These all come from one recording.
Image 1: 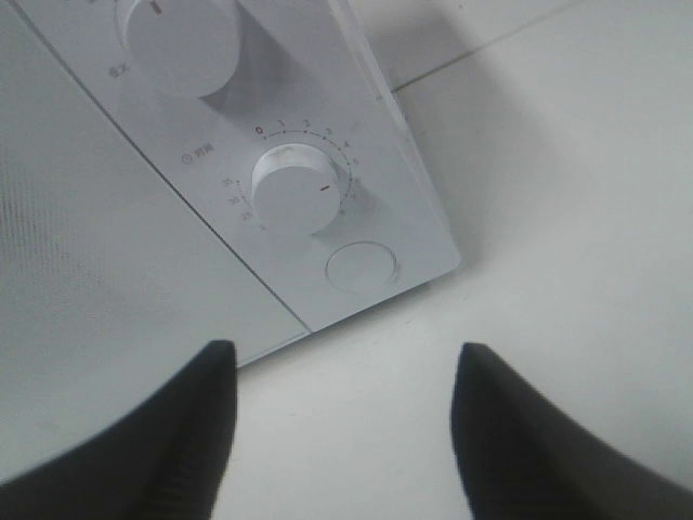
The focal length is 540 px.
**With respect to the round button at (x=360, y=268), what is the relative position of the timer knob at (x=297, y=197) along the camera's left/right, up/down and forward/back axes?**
2.7 cm to the left, 3.1 cm up and 4.9 cm back

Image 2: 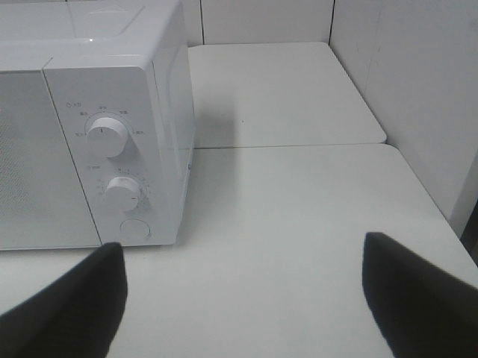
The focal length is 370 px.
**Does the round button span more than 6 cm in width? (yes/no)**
no

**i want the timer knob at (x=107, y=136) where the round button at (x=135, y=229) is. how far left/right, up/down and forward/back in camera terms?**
0.1 cm to the right, 10.6 cm down and 9.4 cm forward

